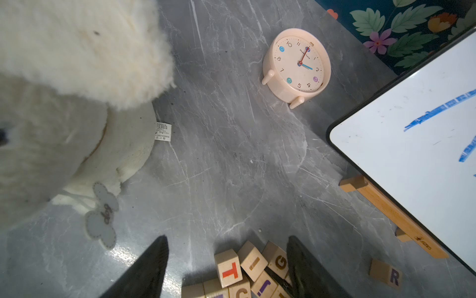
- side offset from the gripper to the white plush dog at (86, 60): Left 55 mm.
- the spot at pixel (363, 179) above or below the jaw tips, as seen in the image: Above.
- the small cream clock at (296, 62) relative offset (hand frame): Right 122 mm / up 84 mm / forward 277 mm.
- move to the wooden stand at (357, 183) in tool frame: Right 214 mm / down 85 mm / forward 162 mm.
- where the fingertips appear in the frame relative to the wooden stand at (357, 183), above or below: Below.
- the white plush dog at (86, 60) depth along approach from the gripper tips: 9 mm.
